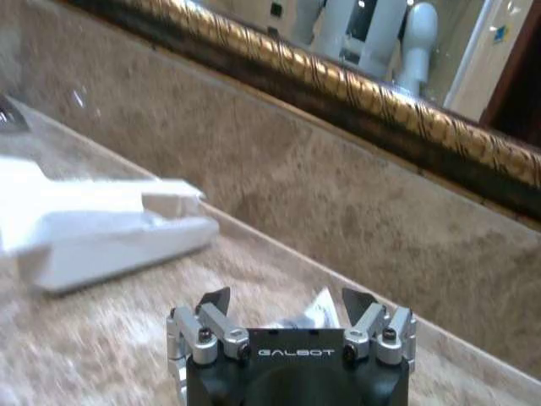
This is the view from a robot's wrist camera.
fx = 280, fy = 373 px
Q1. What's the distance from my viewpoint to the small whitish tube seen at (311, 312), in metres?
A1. 0.265

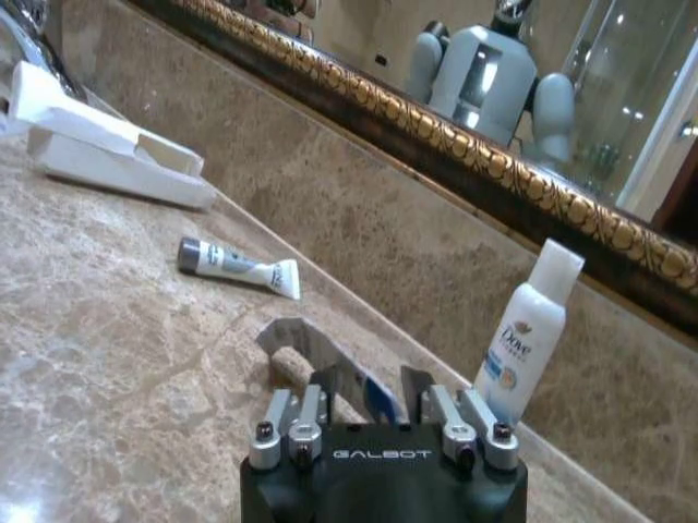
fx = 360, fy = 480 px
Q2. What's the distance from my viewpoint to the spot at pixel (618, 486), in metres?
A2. 0.315

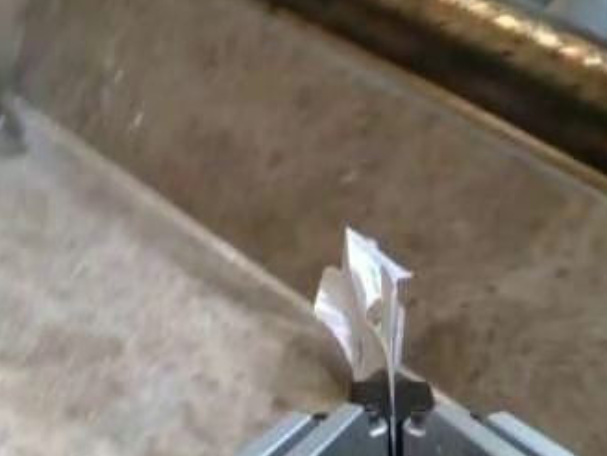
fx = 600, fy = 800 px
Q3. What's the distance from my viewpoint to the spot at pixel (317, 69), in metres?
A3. 0.380

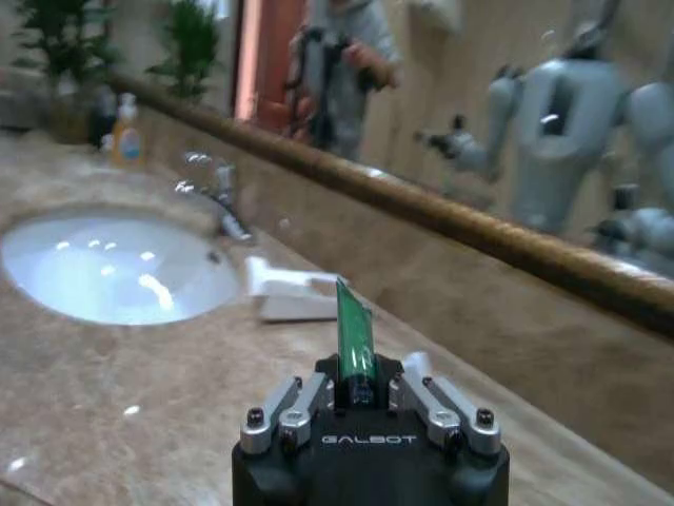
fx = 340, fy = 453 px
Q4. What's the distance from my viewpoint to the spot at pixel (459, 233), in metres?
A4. 0.506

